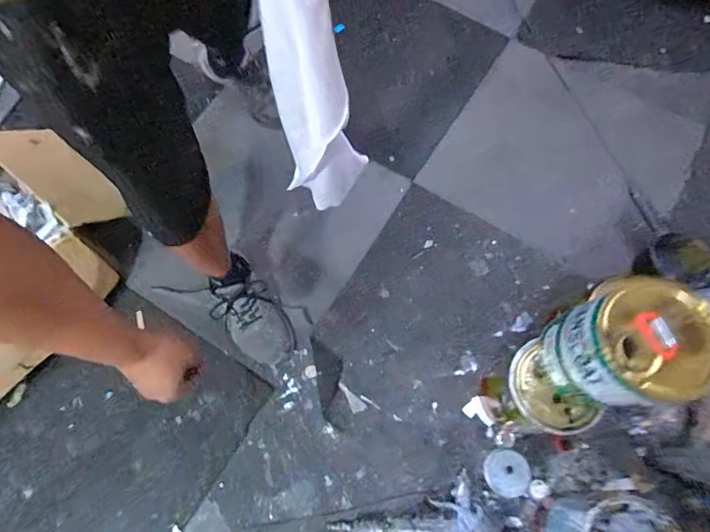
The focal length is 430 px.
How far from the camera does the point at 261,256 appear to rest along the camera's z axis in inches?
40.64

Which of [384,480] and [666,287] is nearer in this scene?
[666,287]

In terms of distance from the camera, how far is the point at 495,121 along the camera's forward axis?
4.406ft

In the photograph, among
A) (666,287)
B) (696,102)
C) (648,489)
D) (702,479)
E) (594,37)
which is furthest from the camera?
(594,37)

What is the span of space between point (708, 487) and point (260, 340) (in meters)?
0.902

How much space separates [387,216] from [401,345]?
1.108ft

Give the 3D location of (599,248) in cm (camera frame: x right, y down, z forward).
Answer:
(61.9, -4.4, 108.9)

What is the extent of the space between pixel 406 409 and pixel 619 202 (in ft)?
2.485

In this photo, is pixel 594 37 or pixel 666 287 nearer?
pixel 666 287

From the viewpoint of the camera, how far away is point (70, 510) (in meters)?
0.850

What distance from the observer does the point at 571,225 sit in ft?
3.733

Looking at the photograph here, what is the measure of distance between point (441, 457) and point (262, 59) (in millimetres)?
1011

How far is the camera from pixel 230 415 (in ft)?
3.071

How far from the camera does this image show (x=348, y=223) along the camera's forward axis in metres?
1.111

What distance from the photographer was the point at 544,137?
4.267ft

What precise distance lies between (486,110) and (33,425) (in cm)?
143.2

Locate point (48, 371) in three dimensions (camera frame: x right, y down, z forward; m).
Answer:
(-0.675, 0.233, 0.948)

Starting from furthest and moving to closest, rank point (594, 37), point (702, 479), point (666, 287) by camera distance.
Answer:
point (594, 37)
point (702, 479)
point (666, 287)

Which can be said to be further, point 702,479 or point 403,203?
point 403,203

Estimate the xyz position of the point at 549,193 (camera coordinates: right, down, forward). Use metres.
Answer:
(0.545, -0.204, 1.205)

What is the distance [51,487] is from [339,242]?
2.590 ft

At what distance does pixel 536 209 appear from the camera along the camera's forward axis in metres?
1.205

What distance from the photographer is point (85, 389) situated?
3.070 feet
